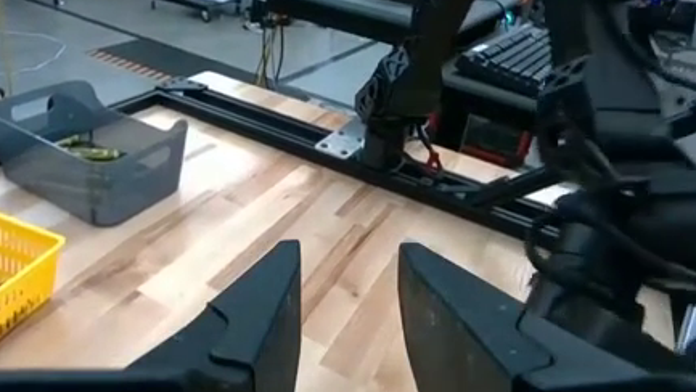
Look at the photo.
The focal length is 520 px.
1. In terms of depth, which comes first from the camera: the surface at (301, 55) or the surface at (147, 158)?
surface at (147, 158)
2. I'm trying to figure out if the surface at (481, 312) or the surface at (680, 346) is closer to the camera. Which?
surface at (481, 312)
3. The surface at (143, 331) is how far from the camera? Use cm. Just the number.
41.9
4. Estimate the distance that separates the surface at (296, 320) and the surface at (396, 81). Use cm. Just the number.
54.6
